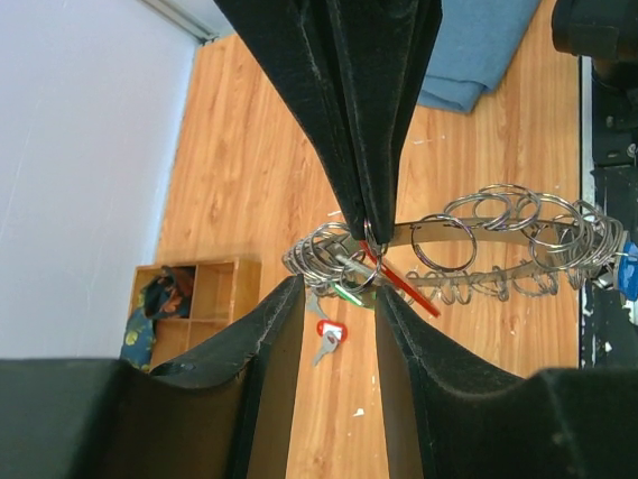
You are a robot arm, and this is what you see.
distance camera the point at (105,191) -> around 79.5 centimetres
What's the camera's distance to the point at (119,144)? -> around 81.5 centimetres
The point at (530,236) closer than the point at (332,55)? -> no
please estimate depth for the point at (386,177) -> around 11.9 centimetres
